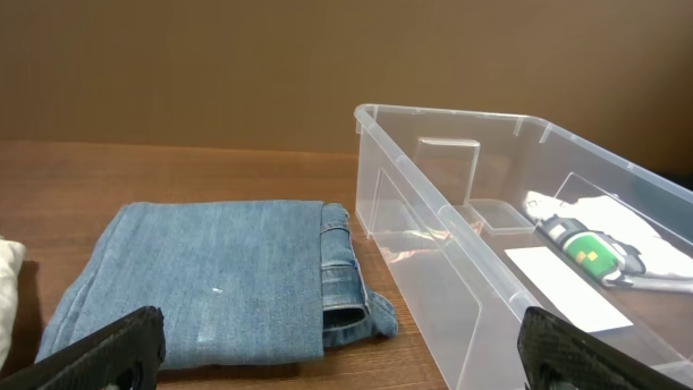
Input: Is the spot at pixel <594, 365> or is the spot at pixel <358, 318> the farther one from the camera?
Output: the spot at pixel <358, 318>
Input: i need the depth for the spot at pixel <514, 37>
Output: 58.4 centimetres
Input: At what distance from the camera does the spot at pixel <290, 118> appear?
Output: 59.7 centimetres
